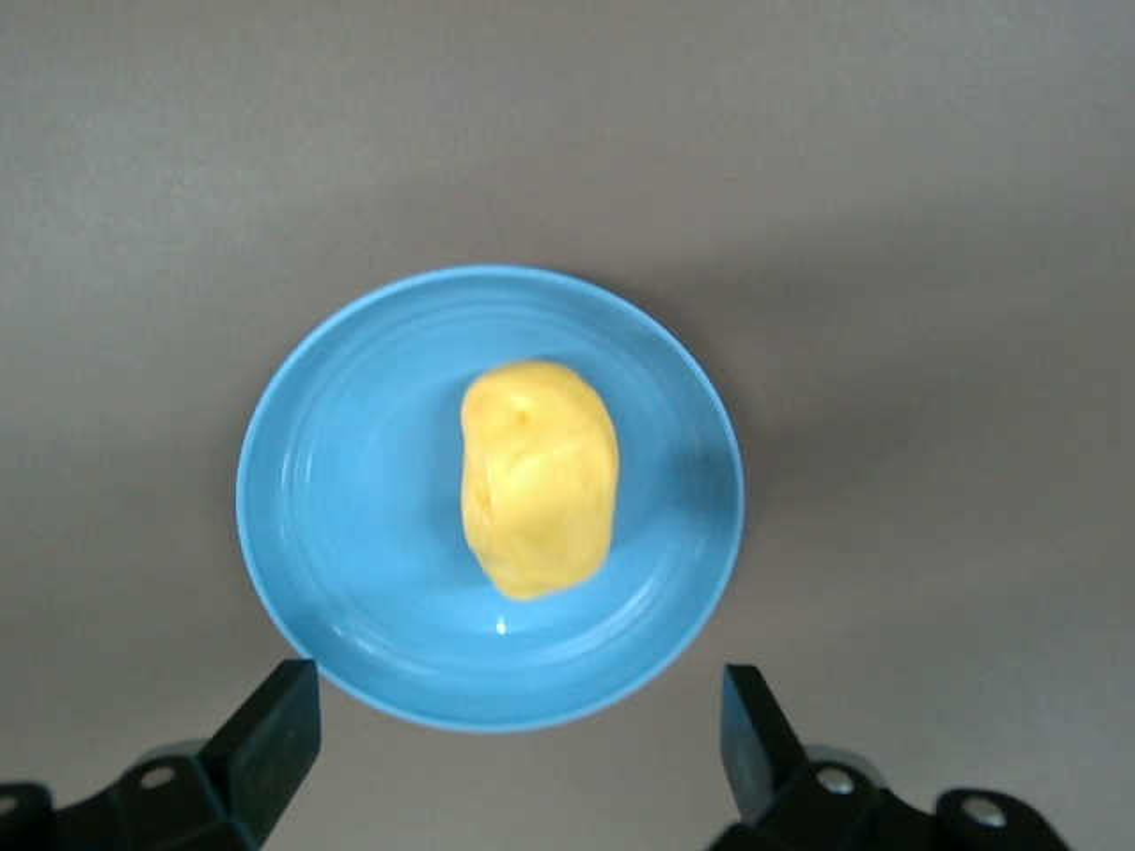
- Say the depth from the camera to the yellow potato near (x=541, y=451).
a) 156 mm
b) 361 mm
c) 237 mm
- c) 237 mm
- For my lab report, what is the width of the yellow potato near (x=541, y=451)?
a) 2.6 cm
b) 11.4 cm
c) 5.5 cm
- c) 5.5 cm
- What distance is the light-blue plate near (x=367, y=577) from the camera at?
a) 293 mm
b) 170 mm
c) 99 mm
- a) 293 mm
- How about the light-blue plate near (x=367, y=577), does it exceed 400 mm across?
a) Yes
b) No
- b) No
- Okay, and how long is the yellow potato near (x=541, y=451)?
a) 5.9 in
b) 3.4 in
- b) 3.4 in
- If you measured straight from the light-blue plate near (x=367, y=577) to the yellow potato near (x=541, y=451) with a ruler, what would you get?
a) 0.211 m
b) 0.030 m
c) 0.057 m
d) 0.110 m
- d) 0.110 m
